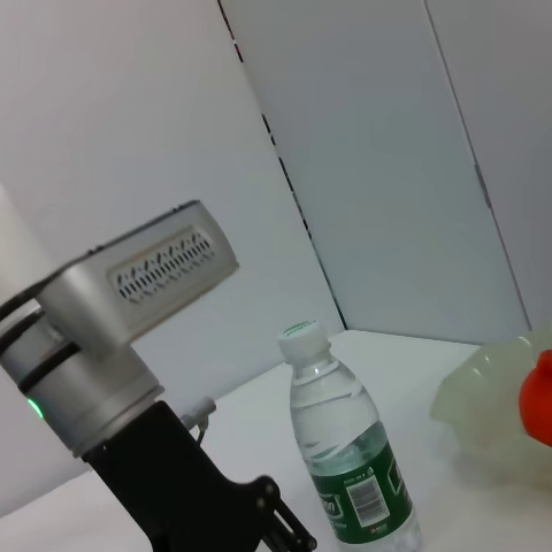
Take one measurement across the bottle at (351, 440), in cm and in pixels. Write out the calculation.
Actual span ≈ 6.0 cm
Opposite edges: (302, 459), (384, 428)
Apparent span = √((384 - 302)² + (459 - 428)²) = 88 px
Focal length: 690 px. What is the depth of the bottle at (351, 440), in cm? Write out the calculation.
Distance = focal length · actual span / apparent span = 690 · 6.0 / 88 = 47.0 cm
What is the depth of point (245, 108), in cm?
100.2
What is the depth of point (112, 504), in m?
0.765
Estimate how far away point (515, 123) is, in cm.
63.3
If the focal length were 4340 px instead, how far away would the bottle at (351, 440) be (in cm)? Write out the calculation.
Distance = focal length · actual span / apparent span = 4340 · 6.0 / 88 = 295.9 cm
